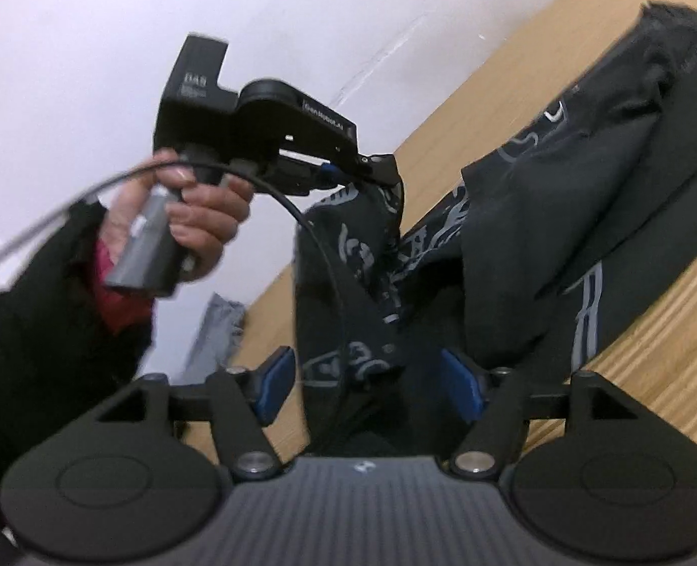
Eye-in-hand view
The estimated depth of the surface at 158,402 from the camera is 3.1 inches.
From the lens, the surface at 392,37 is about 23.7 inches away.
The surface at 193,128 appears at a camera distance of 8.7 inches.
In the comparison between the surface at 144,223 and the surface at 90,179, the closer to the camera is the surface at 144,223.
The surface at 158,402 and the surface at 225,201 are 7.5 inches apart.
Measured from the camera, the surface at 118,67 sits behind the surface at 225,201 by 14.5 inches.
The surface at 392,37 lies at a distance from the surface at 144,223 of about 24.0 inches.
